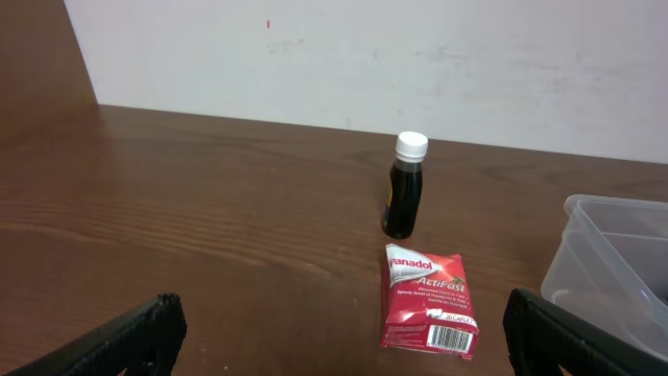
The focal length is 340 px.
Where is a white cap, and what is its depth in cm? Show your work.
Position in the image: (411, 141)
Edges: (397, 144), (426, 150)
Apparent size = sqrt((426 - 397)**2 + (150 - 144)**2) = 30 px
Real size ~ 2.8 cm
Depth = focal length * real size / apparent size = 340 * 2.8 / 30 = 31.7 cm
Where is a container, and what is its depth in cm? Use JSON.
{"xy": [606, 278], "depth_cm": 22.0}
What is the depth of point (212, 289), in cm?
29.9
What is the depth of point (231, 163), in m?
0.49
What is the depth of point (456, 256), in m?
0.30
